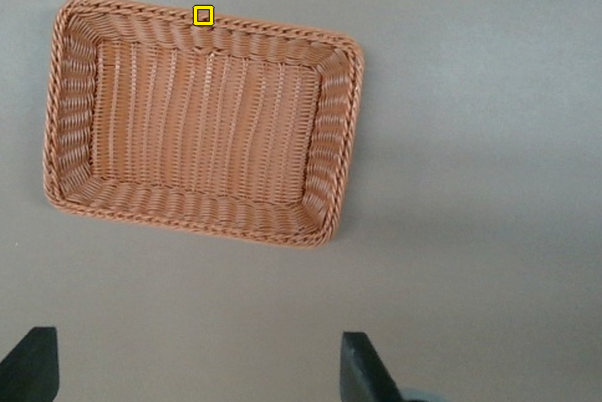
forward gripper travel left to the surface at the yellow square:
37.9 cm
